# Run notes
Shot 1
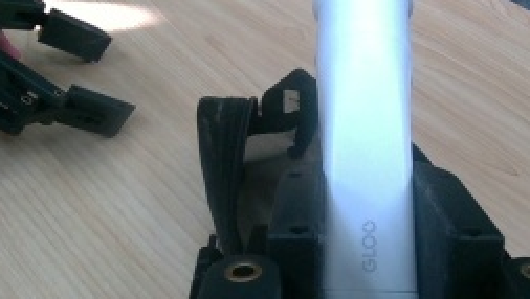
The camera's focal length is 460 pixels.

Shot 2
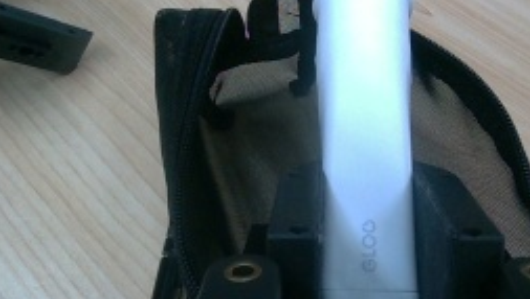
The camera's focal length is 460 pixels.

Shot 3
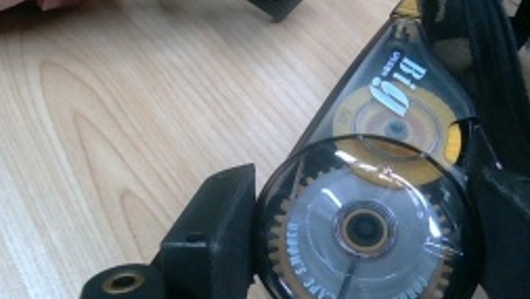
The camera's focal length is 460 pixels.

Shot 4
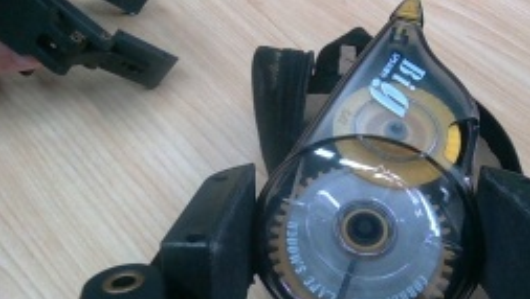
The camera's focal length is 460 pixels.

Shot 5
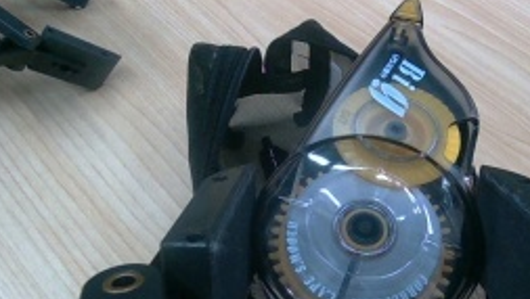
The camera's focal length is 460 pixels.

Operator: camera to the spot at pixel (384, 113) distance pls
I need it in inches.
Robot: around 4 inches
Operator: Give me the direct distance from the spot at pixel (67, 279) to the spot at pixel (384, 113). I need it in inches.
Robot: around 6 inches
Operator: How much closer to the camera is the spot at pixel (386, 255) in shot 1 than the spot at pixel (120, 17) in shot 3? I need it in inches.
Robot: 7 inches
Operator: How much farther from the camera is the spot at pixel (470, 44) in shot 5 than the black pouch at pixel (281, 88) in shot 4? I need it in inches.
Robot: 4 inches
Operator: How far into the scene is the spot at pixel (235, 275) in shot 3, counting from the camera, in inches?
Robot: around 3 inches
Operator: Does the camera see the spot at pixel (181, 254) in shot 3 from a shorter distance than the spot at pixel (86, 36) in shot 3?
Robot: yes
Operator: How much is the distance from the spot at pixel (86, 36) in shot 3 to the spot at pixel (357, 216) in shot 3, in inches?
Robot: around 8 inches
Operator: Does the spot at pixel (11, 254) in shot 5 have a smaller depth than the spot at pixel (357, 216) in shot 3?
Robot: no
